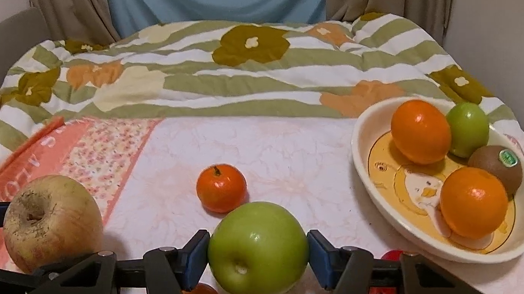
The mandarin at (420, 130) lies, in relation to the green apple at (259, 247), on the right side of it in the image.
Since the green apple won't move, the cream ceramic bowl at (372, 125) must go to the left in the image to meet it.
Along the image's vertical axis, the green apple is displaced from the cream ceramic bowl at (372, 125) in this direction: down.
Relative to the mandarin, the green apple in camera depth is closer.
